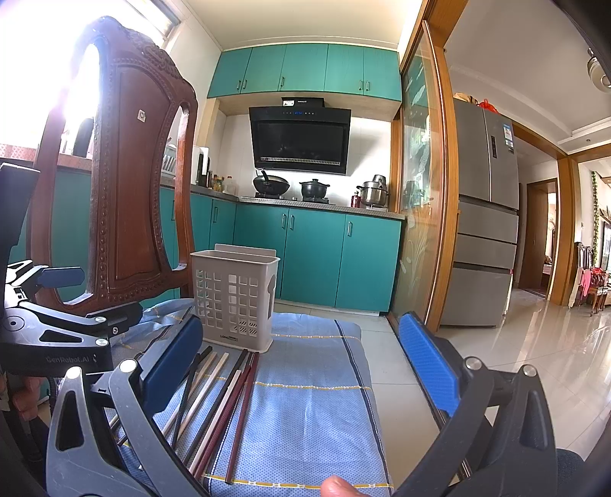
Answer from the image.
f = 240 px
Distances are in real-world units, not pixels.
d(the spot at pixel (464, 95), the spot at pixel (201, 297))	2.44 m
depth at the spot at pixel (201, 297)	0.38 m
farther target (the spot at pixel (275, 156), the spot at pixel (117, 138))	the spot at pixel (275, 156)
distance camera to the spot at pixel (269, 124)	1.89 m
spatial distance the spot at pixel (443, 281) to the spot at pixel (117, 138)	1.48 m
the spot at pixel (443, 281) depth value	1.16 m
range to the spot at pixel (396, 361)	1.10 m
